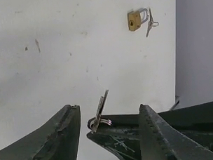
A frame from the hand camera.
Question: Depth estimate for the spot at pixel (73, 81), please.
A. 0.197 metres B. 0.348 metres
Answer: B. 0.348 metres

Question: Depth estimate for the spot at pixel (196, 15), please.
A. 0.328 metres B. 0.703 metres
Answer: B. 0.703 metres

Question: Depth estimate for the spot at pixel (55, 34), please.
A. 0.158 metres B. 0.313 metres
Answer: B. 0.313 metres

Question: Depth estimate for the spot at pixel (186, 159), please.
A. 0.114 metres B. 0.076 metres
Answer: B. 0.076 metres

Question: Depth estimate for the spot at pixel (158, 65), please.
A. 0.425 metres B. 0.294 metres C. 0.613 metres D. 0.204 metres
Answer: C. 0.613 metres

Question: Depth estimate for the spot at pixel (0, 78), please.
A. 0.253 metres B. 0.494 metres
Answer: A. 0.253 metres

